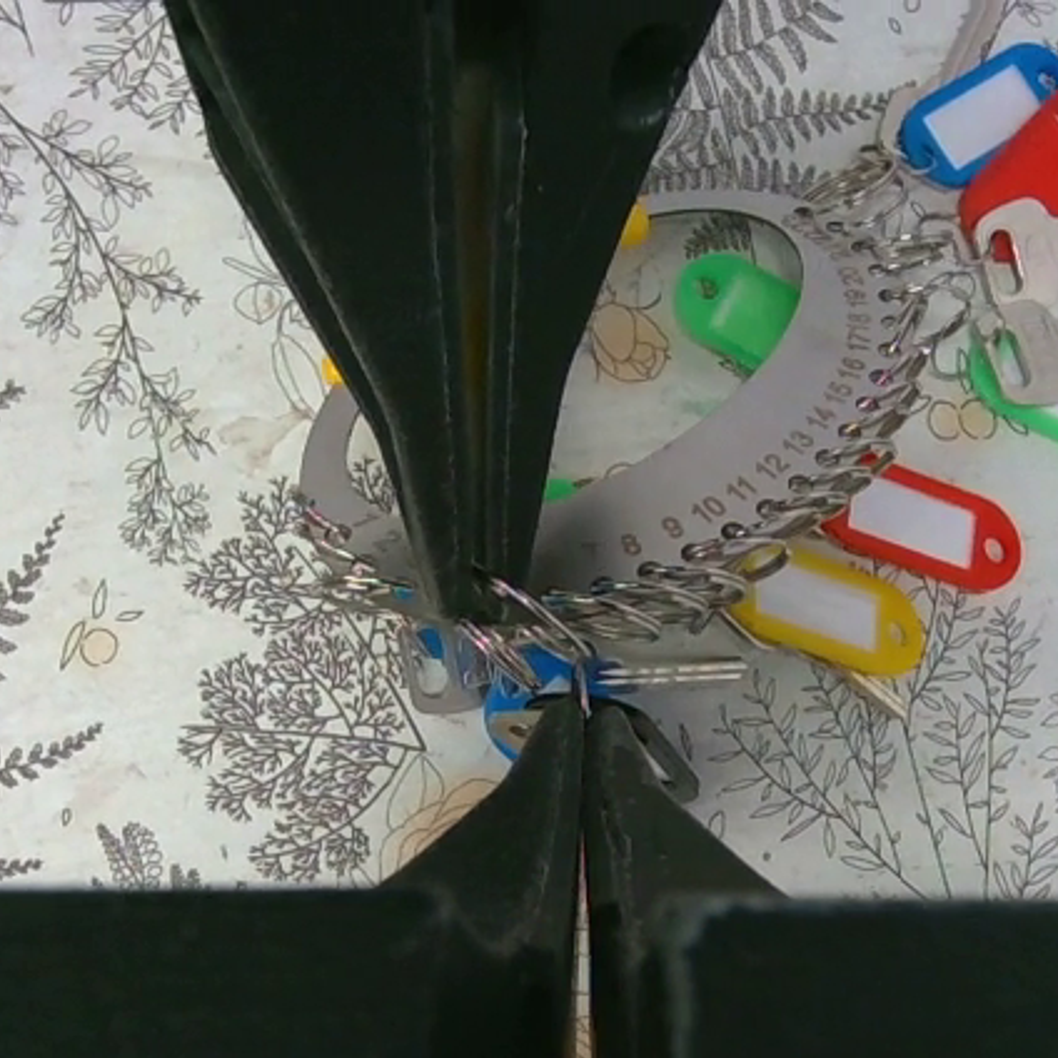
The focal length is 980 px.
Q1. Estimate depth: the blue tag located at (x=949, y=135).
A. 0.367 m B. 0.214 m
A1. B

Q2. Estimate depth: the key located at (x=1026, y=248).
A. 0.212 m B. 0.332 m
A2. A

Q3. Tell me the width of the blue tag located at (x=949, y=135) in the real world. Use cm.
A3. 1.8 cm.

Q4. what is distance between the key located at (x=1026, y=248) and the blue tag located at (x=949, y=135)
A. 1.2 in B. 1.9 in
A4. A

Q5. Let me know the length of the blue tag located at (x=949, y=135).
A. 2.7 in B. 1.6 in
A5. B

